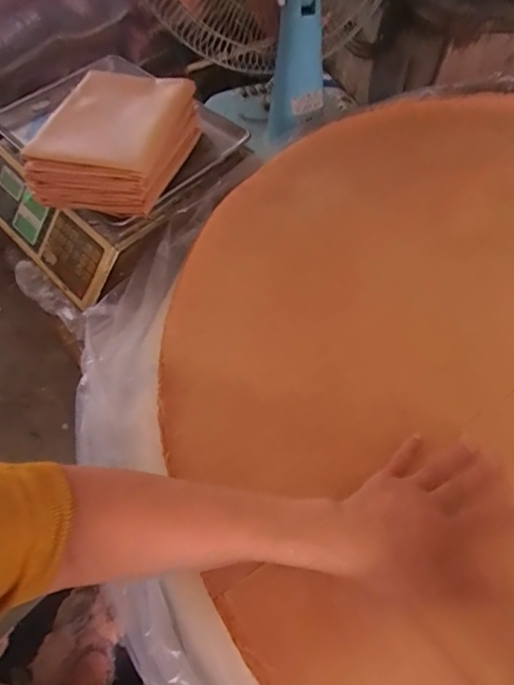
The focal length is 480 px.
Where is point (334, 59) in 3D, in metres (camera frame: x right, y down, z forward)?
(0.149, -0.542, 0.912)

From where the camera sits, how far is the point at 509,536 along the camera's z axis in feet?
1.200

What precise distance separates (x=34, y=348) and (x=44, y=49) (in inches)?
35.21

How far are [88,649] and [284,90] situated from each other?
0.704m

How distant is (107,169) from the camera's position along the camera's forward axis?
0.519 metres

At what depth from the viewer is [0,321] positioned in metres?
1.208

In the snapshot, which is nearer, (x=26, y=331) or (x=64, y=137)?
(x=64, y=137)

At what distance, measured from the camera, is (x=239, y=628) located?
358 mm

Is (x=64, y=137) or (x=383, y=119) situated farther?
(x=383, y=119)

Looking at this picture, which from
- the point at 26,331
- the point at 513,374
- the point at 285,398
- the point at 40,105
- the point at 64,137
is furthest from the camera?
the point at 26,331

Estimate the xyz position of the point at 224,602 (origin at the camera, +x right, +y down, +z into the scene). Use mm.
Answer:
(-25, 200, 366)

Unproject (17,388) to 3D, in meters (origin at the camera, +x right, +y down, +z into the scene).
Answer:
(-0.548, 0.104, 1.090)

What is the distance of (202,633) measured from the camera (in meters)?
0.398

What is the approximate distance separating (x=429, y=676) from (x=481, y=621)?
0.170 ft

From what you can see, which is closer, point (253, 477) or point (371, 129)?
point (253, 477)

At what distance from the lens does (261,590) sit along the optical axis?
14.46 inches

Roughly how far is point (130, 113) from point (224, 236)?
8.60 inches

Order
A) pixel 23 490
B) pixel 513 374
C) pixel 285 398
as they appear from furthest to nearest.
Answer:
pixel 513 374, pixel 285 398, pixel 23 490

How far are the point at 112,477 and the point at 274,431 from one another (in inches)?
6.18

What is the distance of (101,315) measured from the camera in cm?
57.2

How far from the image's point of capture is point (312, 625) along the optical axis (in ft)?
1.162

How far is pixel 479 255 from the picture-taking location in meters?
0.570

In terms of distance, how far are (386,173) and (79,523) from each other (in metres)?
0.523
